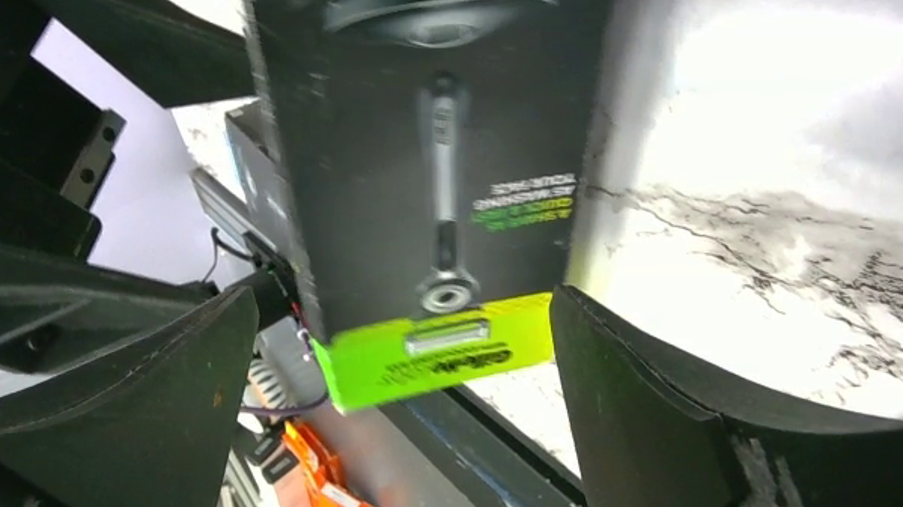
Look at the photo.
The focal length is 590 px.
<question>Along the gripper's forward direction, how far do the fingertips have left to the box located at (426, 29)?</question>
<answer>5.5 cm along the approach axis.</answer>
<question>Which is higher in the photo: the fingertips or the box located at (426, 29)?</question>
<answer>The box located at (426, 29) is higher in the photo.</answer>
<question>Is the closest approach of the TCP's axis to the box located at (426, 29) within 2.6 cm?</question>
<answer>No.</answer>
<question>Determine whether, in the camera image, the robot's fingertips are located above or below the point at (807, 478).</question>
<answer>The robot's fingertips appear above the point at (807, 478) in the camera image.</answer>
